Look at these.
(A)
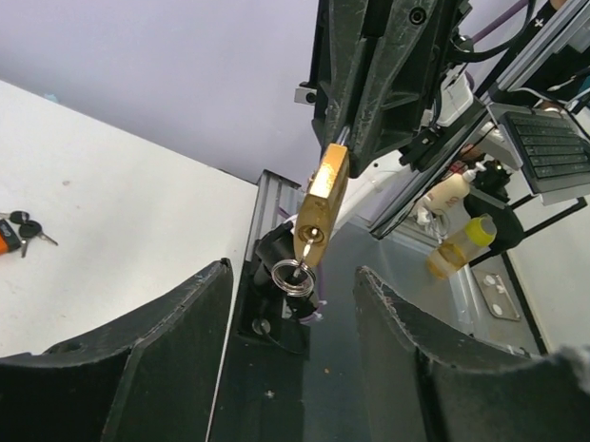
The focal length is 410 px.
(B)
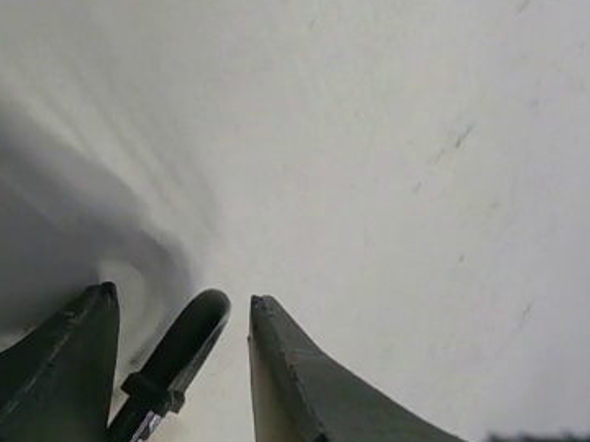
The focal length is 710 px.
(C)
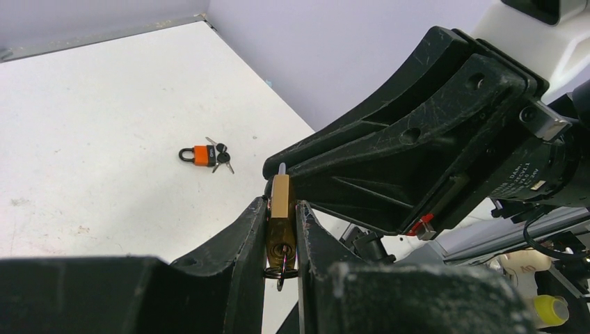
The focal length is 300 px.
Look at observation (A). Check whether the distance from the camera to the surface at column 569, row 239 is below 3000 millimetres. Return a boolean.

True

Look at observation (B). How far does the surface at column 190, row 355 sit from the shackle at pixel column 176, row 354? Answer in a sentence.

Going straight from the shackle at pixel column 176, row 354 to the surface at column 190, row 355 covers 4 millimetres.

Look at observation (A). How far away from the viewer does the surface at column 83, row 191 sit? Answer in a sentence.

The z-distance from the camera to the surface at column 83, row 191 is 684 millimetres.

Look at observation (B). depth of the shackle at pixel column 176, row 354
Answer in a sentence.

The shackle at pixel column 176, row 354 is at a depth of 147 millimetres.

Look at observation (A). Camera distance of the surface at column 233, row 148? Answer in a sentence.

The scene depth at the surface at column 233, row 148 is 896 millimetres.

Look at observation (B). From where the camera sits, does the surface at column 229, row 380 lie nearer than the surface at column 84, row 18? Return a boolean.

False

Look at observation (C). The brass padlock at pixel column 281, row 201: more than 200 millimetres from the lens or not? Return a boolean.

False

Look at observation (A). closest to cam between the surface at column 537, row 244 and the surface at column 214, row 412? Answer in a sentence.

Between the surface at column 537, row 244 and the surface at column 214, row 412, the one that comes first in depth is the surface at column 214, row 412.

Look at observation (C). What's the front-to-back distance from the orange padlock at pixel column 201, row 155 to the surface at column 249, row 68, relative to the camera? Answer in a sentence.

From the viewpoint, the surface at column 249, row 68 is farther than the orange padlock at pixel column 201, row 155 by approximately 249 millimetres.

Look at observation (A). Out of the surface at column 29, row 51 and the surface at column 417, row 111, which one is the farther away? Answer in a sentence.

For the surface at column 29, row 51 versus the surface at column 417, row 111, the deeper object is the surface at column 29, row 51.

